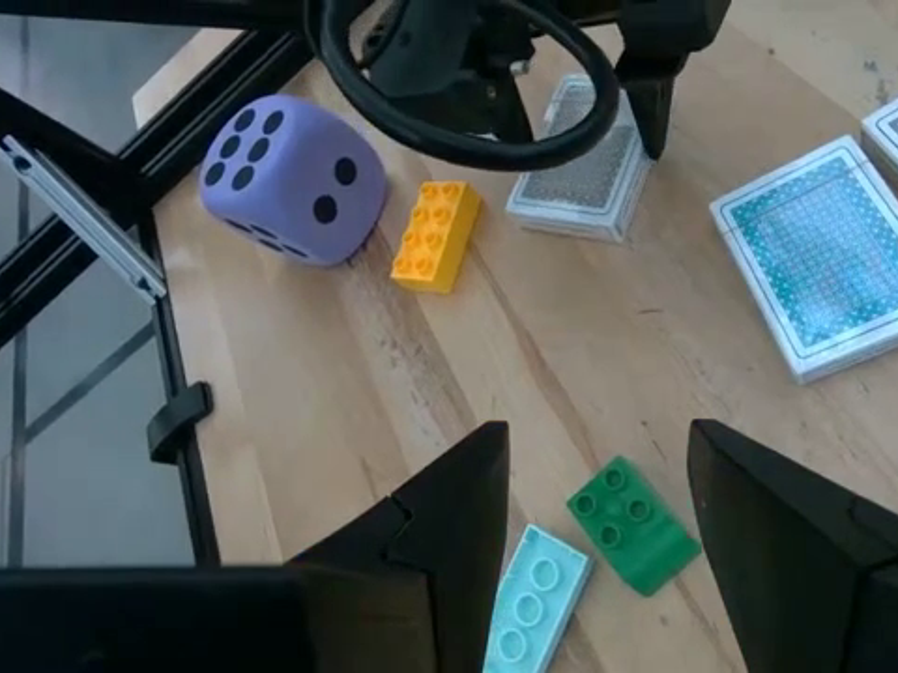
Q1. What width must the gripper clear to close on the green brick seen at column 631, row 524 in cm?
A1. Approximately 3.2 cm.

